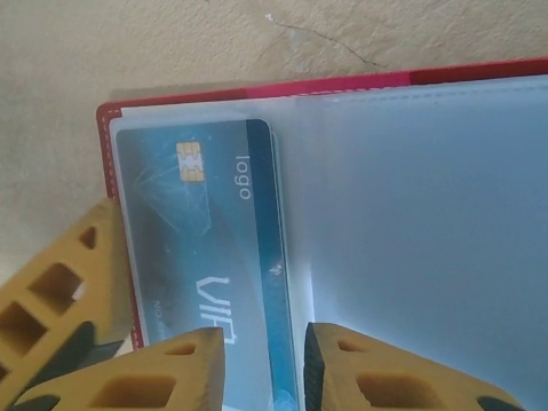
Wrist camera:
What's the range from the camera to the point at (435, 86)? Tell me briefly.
About 0.090 m.
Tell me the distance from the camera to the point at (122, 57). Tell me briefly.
The depth is 0.141 m.
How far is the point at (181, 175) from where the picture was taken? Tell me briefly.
Around 0.127 m.
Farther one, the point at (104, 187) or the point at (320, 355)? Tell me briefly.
The point at (104, 187), by depth.
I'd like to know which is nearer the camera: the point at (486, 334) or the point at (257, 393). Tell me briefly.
Pretty sure it's the point at (486, 334).
